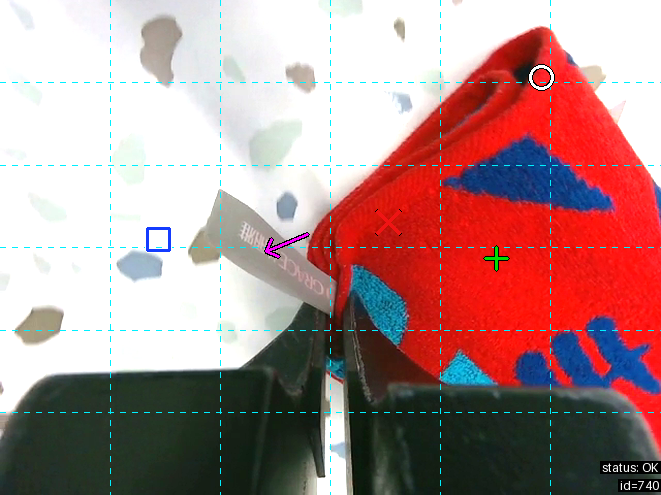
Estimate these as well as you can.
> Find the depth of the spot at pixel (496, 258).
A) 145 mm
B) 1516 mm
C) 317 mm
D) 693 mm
A
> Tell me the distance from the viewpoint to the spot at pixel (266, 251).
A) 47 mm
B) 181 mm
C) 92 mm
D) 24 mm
C
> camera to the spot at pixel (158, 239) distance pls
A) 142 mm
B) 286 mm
A
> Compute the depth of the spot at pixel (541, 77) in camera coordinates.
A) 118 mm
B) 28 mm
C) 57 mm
A
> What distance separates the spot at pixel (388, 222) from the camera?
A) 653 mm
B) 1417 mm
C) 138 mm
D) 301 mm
C
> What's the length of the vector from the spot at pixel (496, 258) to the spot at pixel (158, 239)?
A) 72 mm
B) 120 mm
B
